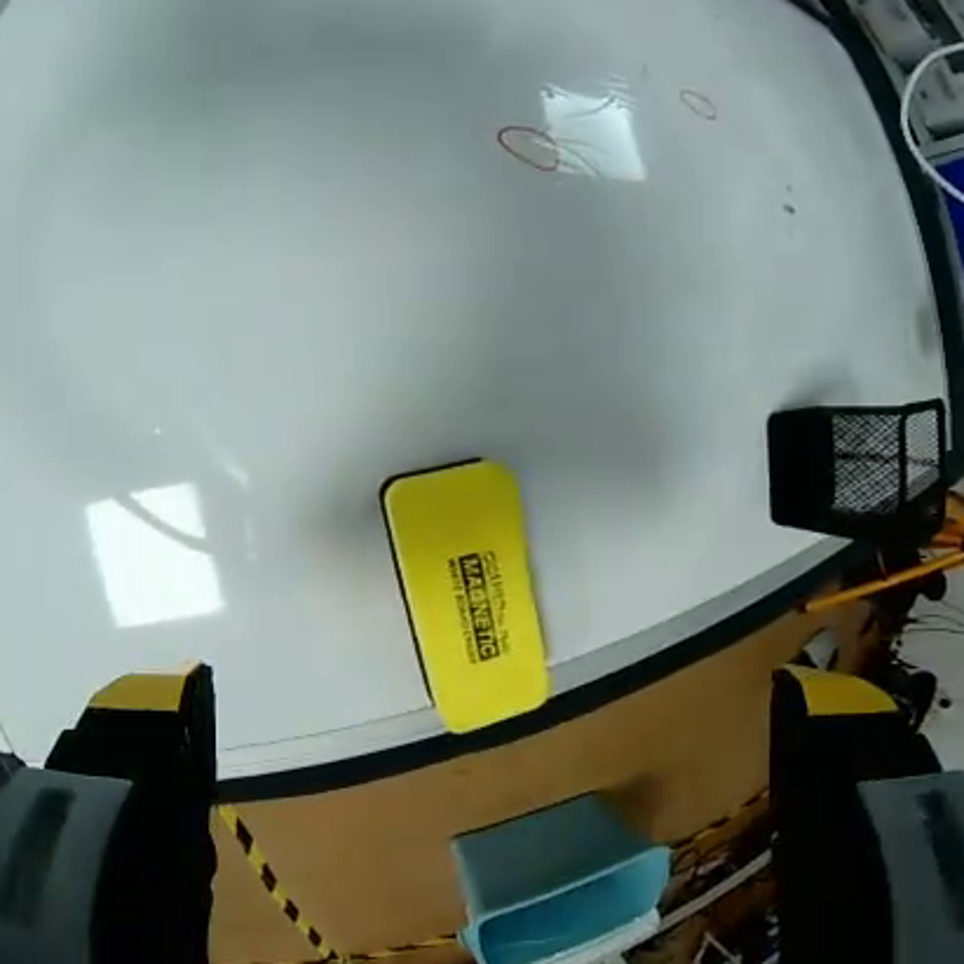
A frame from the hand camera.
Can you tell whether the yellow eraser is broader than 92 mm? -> No
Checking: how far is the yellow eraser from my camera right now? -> Around 179 mm
